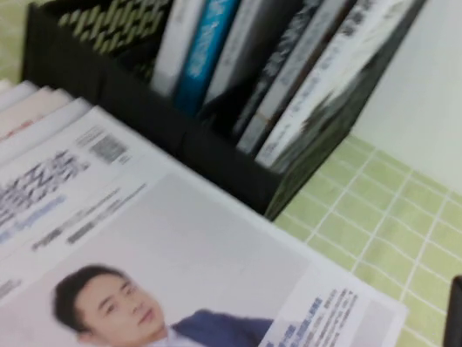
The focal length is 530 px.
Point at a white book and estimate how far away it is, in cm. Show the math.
Location: (180, 27)
Endpoints: (169, 15), (196, 25)
Span in pixels = √((196 - 169)² + (25 - 15)²) = 29 px
Physical span ≈ 2.2 cm
Distance from the camera = focal length × physical span / span in pixels = 530 × 2.2 / 29 = 40.2 cm
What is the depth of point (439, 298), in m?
0.47
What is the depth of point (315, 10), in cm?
35.0
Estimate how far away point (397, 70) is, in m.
0.56
